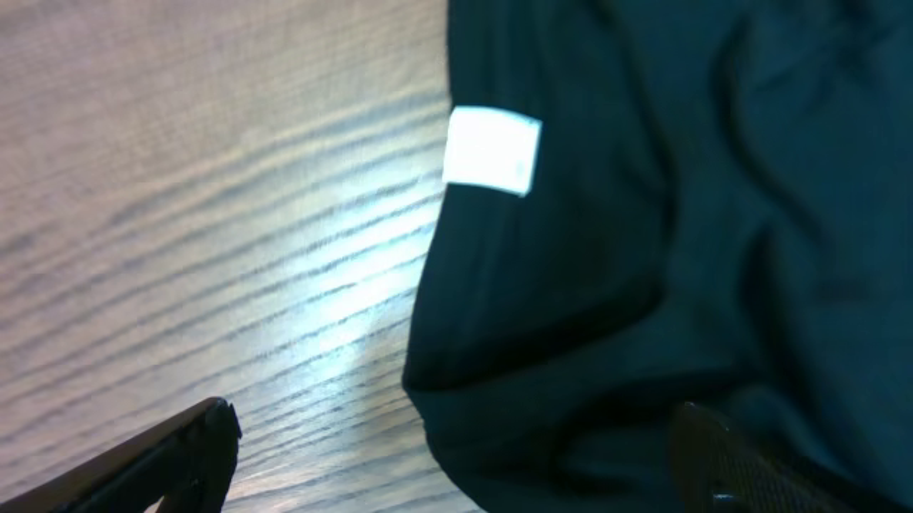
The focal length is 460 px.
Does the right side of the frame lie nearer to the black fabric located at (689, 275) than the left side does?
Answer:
Yes
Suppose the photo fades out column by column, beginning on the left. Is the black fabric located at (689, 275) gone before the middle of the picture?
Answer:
No
